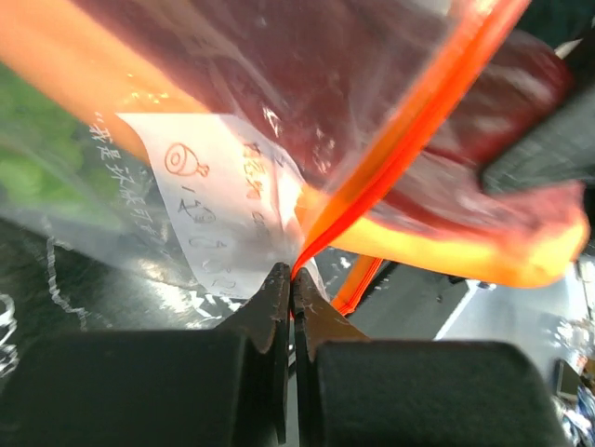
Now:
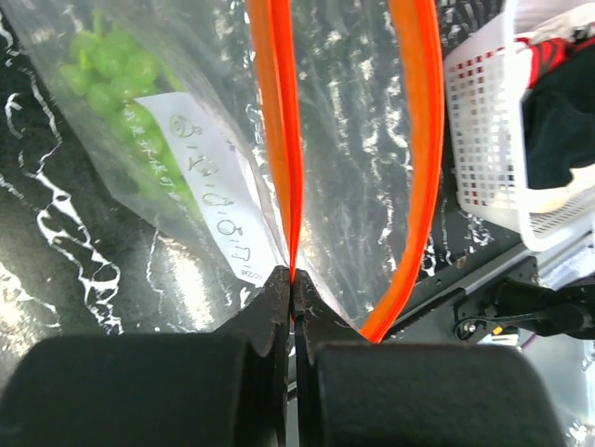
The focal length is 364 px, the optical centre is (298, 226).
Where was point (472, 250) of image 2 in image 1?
hidden
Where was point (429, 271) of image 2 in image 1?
hidden
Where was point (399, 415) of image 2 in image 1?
on the gripper
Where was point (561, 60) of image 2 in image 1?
out of view
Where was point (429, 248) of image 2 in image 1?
hidden
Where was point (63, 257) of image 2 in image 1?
out of view
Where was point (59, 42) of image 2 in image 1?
out of view
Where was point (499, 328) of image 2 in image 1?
hidden
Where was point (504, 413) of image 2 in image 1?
on the gripper
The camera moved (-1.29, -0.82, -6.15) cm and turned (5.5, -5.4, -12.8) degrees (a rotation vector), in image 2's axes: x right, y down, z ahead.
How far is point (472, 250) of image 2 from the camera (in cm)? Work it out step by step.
In image 1: hidden, so can't triangulate
Depth ≈ 49.7 cm
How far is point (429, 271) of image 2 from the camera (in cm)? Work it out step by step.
In image 1: hidden, so can't triangulate
Depth ≈ 45.3 cm
